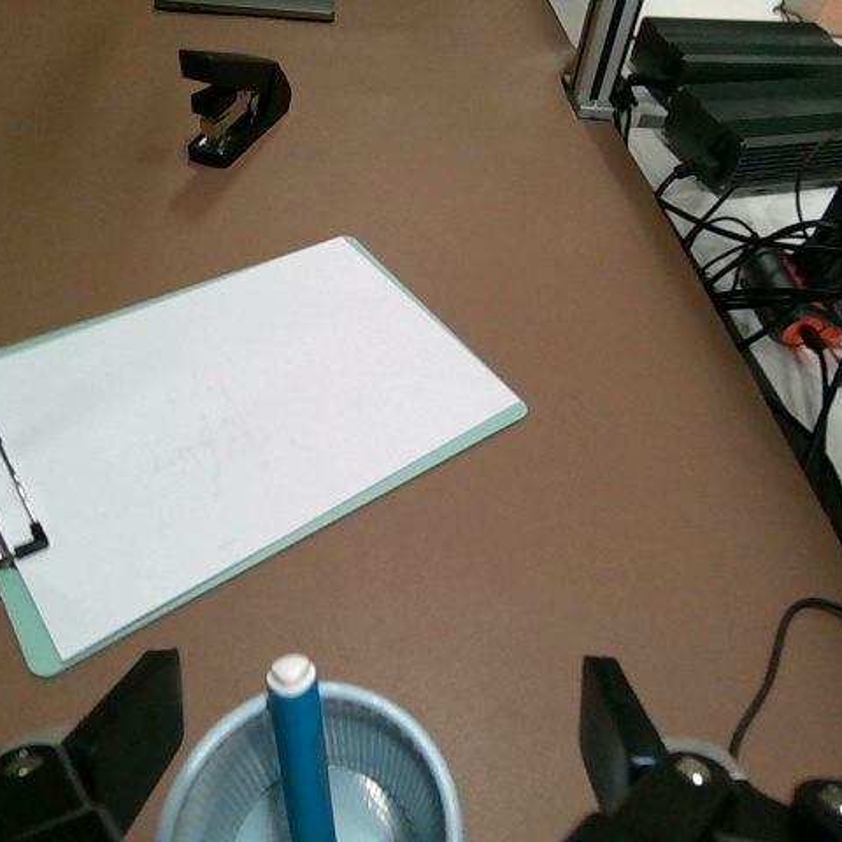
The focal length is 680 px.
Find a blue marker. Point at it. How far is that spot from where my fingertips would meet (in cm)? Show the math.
Where the fingertips would meet: at (387, 671), depth ≈ 16.4 cm
Blue marker: at (293, 746), depth ≈ 20.9 cm
Forward = object depth - fingertip depth = 20.9 - 16.4 = 4.5 cm
Right of the fingertips ≈ -3.2 cm
Down from the fingertips ≈ 4.0 cm
Straight-line distance = √(forward² + right² + down²) = √(4.5² + (-3.2)² + 4.0²) = 6.8 cm
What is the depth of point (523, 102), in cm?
74.1
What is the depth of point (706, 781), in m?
0.101
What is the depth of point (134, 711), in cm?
12.5
